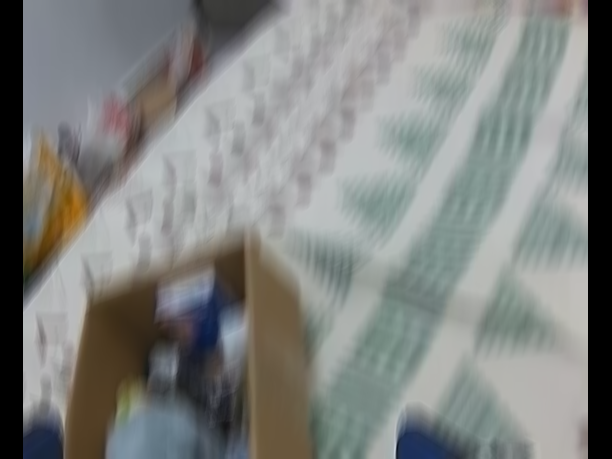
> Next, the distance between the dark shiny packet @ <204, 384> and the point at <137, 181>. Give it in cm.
32 cm
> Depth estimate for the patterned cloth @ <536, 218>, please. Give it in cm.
40 cm
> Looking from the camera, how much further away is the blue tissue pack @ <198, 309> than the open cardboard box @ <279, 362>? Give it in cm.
6 cm
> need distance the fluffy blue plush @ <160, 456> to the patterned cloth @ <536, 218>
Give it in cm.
32 cm
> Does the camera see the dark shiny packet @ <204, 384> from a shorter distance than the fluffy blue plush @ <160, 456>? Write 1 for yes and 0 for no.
0
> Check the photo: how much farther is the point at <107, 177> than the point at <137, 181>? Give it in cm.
83 cm
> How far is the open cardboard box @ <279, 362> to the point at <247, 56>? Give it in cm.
49 cm
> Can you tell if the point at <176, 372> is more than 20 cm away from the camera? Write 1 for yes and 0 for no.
1
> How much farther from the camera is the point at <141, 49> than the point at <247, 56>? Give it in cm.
89 cm
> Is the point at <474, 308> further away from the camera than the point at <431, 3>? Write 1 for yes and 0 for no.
0
